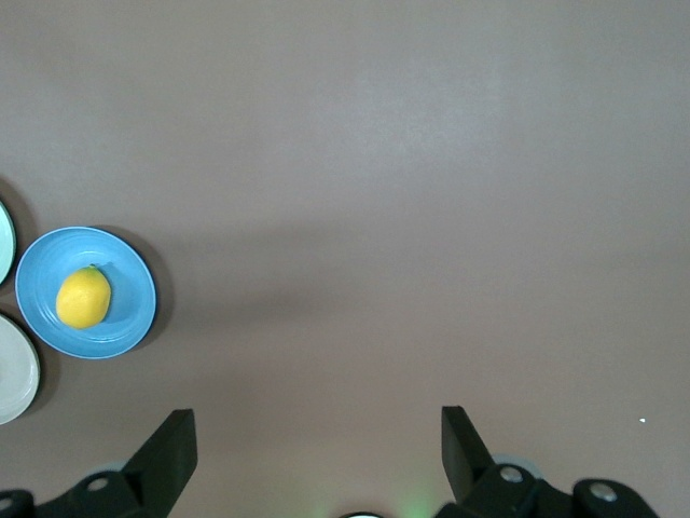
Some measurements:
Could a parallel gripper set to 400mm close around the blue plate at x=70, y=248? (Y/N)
Y.
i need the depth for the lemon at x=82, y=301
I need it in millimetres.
I'd estimate 553mm.
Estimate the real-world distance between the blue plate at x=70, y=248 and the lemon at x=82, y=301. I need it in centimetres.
It comes to 9.1cm.
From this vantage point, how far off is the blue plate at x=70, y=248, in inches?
Its depth is about 23.3in.
